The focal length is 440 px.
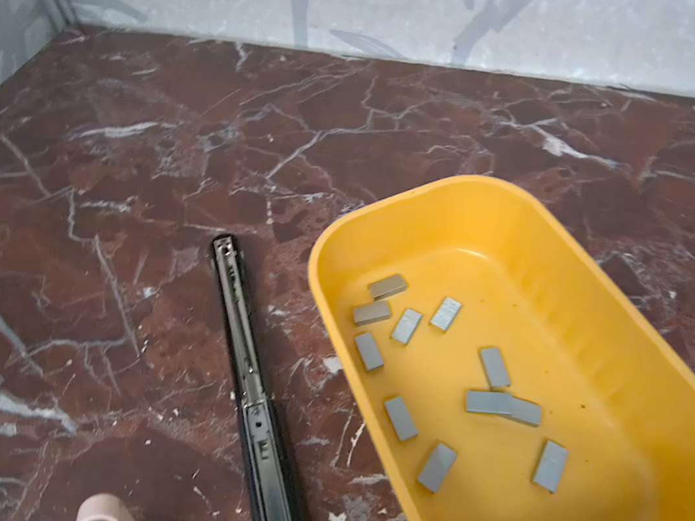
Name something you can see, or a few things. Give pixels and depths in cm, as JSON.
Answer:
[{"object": "staples", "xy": [486, 402], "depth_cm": 28.6}, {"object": "long black rail", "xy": [257, 416], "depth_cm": 26.9}, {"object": "table", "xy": [45, 255], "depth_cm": 39.3}, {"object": "yellow tub", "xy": [587, 322], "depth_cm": 29.1}]

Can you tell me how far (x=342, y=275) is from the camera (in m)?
0.337

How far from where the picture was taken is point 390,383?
1.000 feet

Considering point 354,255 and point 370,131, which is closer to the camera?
point 354,255

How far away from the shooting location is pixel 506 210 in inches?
13.06

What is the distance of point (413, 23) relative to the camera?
559 mm

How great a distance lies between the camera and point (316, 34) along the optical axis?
602mm

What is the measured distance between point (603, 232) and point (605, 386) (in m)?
0.144

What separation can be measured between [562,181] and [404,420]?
0.262m

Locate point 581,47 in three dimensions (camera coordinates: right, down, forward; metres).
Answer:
(0.249, -0.211, 0.522)

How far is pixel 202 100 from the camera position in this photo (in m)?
0.525

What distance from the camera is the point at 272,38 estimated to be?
24.38 inches

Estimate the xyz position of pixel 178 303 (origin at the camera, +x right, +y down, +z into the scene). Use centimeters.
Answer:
(-14.1, 3.4, 35.5)

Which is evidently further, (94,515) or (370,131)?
(370,131)

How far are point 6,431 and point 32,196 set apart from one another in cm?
24.3

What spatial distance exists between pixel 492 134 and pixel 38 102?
535 mm

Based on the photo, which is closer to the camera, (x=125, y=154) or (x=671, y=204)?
(x=671, y=204)

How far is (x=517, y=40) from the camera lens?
1.758 ft
